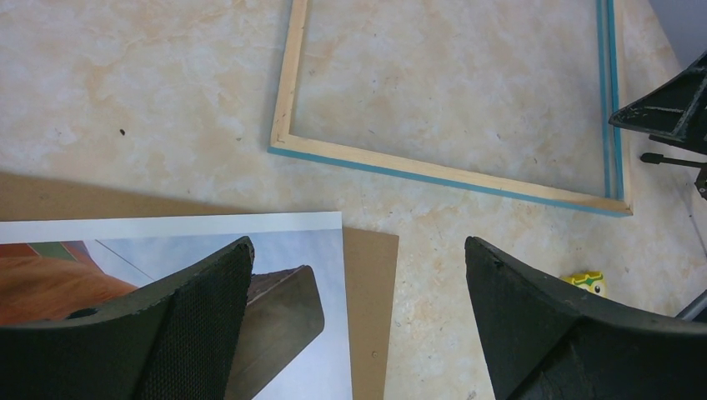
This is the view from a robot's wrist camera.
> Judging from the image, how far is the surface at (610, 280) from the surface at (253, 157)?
My estimate is 43.6 centimeters.
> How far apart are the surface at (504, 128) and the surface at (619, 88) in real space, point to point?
Somewhere around 19.2 centimeters.
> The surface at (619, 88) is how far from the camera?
47.3 centimeters, roughly.
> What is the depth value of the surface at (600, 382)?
I'd say 6.6 centimeters.
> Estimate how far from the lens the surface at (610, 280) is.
It's roughly 43.2 centimeters from the lens.
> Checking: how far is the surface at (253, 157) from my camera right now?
That's 32.9 centimeters.
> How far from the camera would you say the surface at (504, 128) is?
The surface at (504, 128) sits about 42.2 centimeters away.
